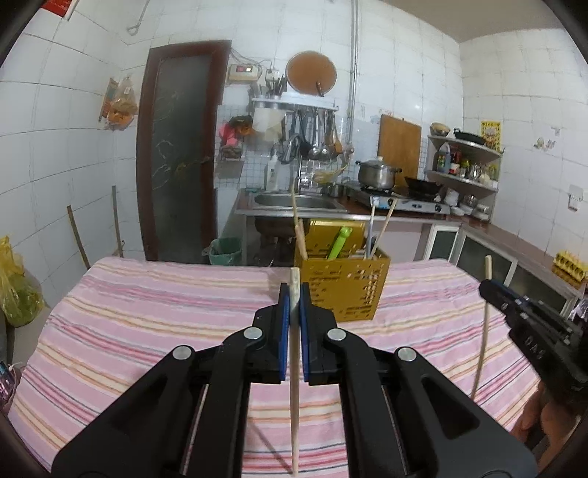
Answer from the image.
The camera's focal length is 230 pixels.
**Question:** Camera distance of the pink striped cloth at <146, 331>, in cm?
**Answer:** About 28.7 centimeters from the camera.

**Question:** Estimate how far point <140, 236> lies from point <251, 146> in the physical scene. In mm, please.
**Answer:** Best guess: 1142 millimeters.

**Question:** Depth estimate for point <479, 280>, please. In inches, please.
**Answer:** It's 45.8 inches away.

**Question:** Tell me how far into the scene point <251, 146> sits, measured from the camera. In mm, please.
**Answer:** 1455 millimeters or so.

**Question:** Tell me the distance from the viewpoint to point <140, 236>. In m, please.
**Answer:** The camera is 1.539 meters from point <140, 236>.

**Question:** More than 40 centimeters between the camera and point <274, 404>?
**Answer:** no

